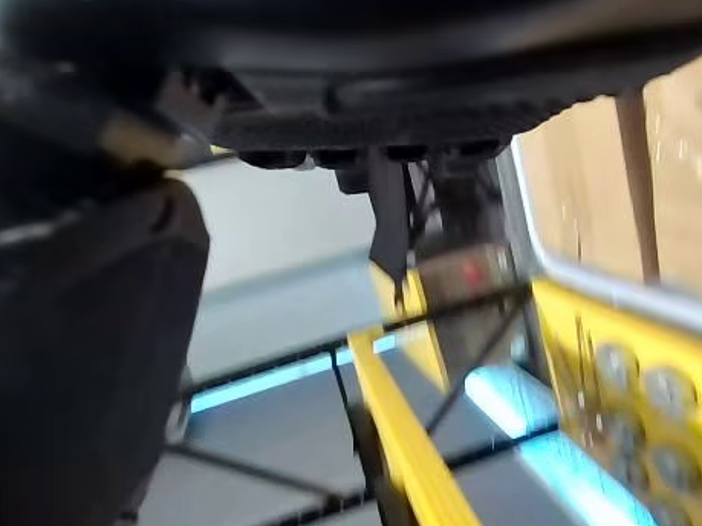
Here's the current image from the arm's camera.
How much more depth does the spot at column 682, row 202 have than the spot at column 139, row 425? (Unit: meters) Reply in plain English.
Looks like 0.248 meters.
In this picture, how far from the camera is the spot at column 78, row 254? (Unit: meters) Reply in plain English.
It's about 0.047 meters away.
Could you estimate how far the spot at column 40, row 308 is from the camera? (Unit: meters) Reply in plain English.
The spot at column 40, row 308 sits about 0.044 meters away.
What's the range from the camera to the spot at column 239, row 116? (Unit: meters) Reply in plain English.
0.065 meters.
